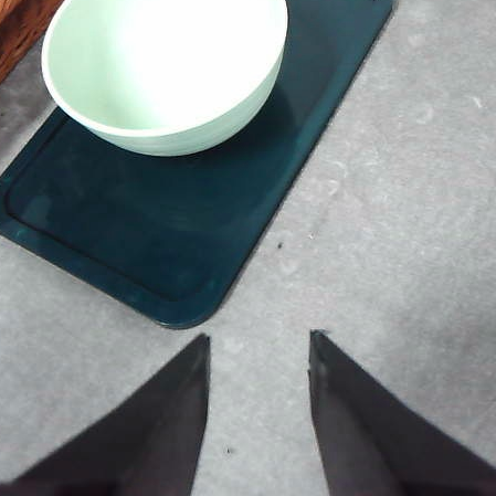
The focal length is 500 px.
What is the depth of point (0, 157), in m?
0.33
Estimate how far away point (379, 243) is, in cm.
27.0
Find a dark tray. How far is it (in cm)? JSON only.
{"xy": [150, 232], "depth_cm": 28.6}
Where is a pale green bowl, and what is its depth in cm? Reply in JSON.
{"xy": [162, 55], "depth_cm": 31.8}
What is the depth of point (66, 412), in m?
0.25
